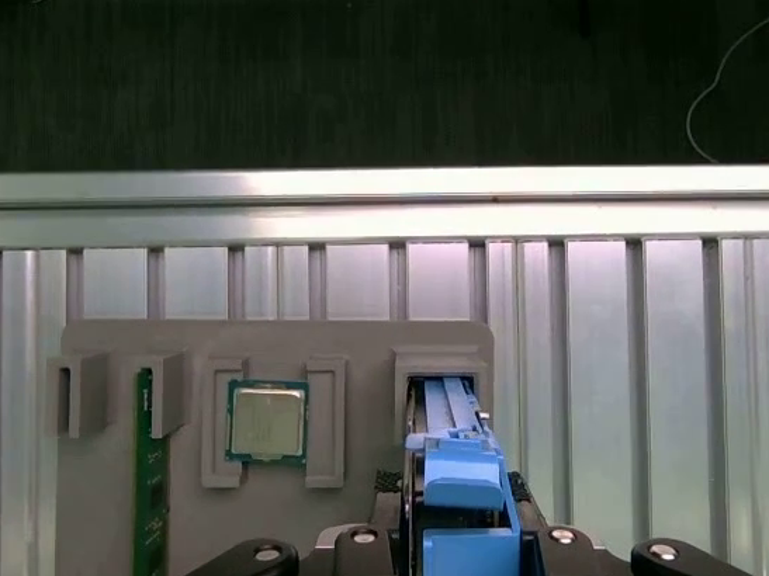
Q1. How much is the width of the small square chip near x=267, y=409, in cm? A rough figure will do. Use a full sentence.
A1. The small square chip near x=267, y=409 is roughly 3 centimeters across.

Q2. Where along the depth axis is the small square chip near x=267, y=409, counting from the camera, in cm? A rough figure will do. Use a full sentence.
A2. In this image, the depth of the small square chip near x=267, y=409 is roughly 25 centimeters.

